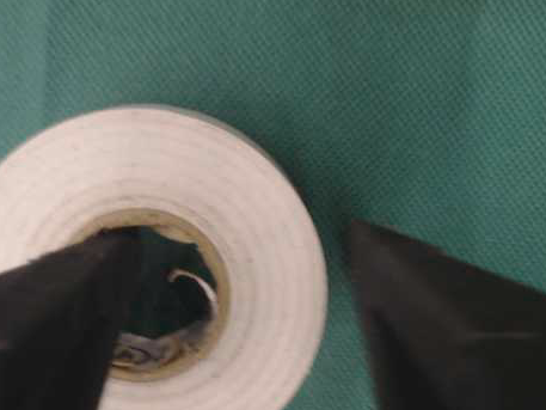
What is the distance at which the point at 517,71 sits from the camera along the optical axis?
0.536ft

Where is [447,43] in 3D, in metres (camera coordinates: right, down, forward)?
(0.036, -0.033, 0.162)

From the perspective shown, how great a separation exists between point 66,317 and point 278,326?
0.176ft

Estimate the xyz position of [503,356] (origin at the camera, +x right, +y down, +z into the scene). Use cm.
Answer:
(2.7, 1.8, 9.1)

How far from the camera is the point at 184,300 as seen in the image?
167mm

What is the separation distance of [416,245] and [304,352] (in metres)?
0.038

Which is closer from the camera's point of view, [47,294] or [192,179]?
[47,294]

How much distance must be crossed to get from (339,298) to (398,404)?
45 millimetres

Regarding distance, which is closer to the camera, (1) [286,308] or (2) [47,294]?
(2) [47,294]

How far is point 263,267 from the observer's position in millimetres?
154

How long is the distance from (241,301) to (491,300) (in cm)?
6.4

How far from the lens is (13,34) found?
0.158m

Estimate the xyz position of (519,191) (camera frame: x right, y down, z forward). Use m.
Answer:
(0.053, -0.003, 0.168)

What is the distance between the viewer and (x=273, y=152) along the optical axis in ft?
0.540

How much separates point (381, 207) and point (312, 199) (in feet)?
0.049

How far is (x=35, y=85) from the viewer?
0.160 metres

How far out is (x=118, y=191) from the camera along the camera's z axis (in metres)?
0.148

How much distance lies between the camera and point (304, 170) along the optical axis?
0.166 m

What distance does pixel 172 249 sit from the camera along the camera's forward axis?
0.538ft

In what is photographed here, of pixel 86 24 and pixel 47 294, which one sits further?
pixel 86 24

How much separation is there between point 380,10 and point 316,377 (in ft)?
0.265
